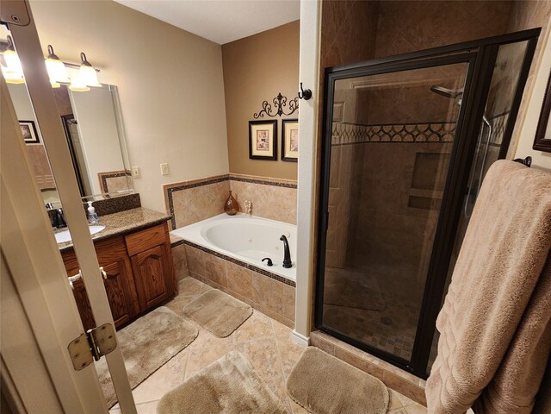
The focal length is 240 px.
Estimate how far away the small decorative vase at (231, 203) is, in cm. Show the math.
Opposite edges: (231, 190), (231, 215)
Physical size ≈ 33.2 cm
Apparent size = 215 - 190 = 25 px
Depth = focal length · physical size / apparent size = 240 · 33.2 / 25 = 318.7 cm
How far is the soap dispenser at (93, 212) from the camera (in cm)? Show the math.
Opposite edges: (91, 201), (94, 224)
Physical size ≈ 19.0 cm
Apparent size = √((94 - 91)² + (224 - 201)²) = 23 px
Depth = focal length · physical size / apparent size = 240 · 19.0 / 23 = 198.3 cm
